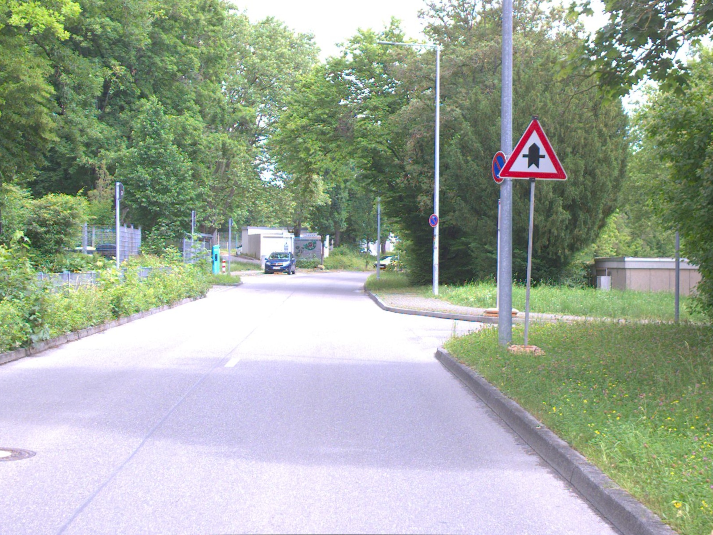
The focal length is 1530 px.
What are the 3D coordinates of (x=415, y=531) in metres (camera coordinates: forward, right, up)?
(8.16, 0.31, -1.40)

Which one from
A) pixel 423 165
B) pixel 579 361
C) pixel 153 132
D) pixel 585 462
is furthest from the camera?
pixel 153 132

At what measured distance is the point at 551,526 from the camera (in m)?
8.51

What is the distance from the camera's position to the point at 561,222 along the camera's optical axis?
51.4m

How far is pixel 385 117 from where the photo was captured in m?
60.7

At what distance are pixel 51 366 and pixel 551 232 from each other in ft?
117

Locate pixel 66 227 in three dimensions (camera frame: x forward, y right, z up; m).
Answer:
(61.01, -11.64, 1.59)

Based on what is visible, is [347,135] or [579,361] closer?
[579,361]

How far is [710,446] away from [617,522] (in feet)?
4.19

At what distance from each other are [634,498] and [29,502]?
11.5 ft

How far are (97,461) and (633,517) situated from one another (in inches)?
158

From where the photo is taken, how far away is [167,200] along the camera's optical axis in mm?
73366

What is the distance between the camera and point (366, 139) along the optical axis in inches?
2445

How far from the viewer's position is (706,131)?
67.8 ft

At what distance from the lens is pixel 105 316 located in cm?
2592

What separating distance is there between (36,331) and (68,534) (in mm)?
12588

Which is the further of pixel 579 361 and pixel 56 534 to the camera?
pixel 579 361

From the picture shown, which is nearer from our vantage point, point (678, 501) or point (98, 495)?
point (678, 501)

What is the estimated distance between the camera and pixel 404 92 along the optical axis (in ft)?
212

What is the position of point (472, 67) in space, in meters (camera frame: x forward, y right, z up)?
(58.54, 4.43, 7.59)

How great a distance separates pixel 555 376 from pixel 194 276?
27563mm

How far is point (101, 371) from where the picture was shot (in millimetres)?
17885

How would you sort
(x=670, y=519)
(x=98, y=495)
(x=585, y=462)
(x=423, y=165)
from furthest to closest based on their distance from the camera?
(x=423, y=165) > (x=585, y=462) > (x=98, y=495) > (x=670, y=519)
